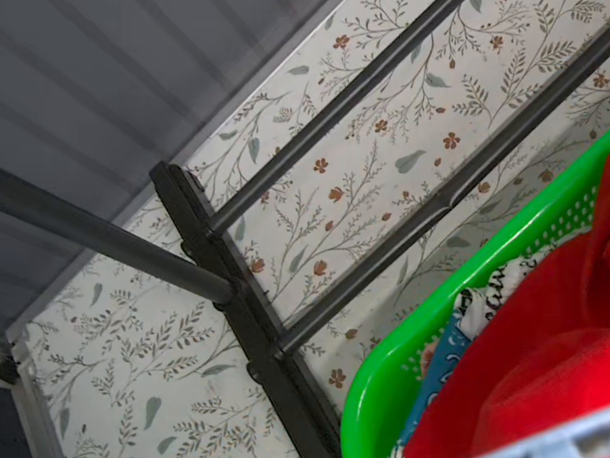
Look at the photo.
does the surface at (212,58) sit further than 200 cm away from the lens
Nope
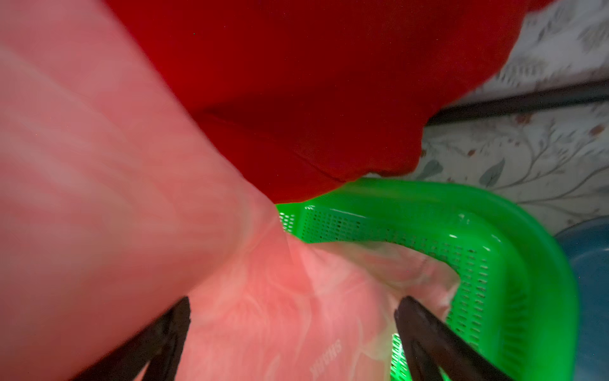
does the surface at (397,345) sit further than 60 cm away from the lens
Nope
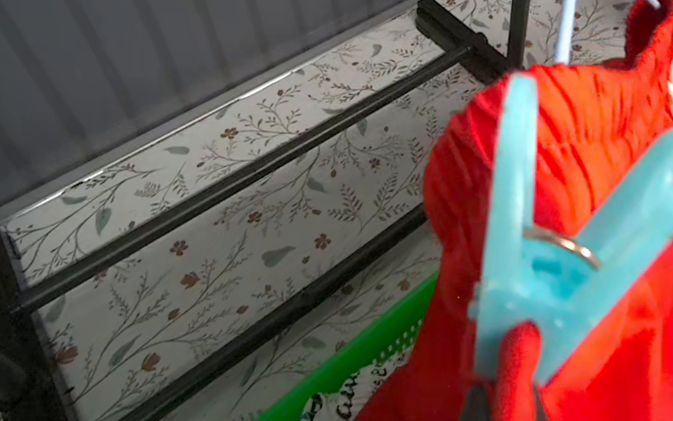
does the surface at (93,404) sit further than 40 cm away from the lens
Yep
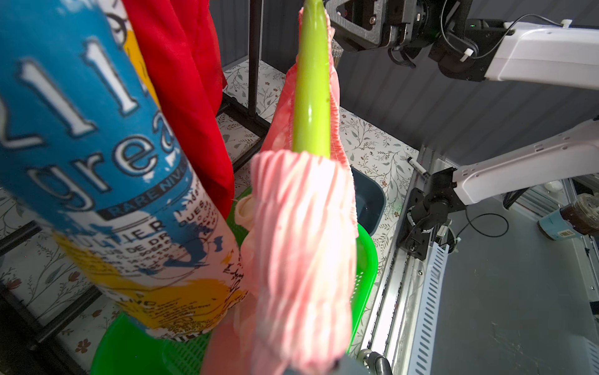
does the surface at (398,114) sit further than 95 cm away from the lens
Nope
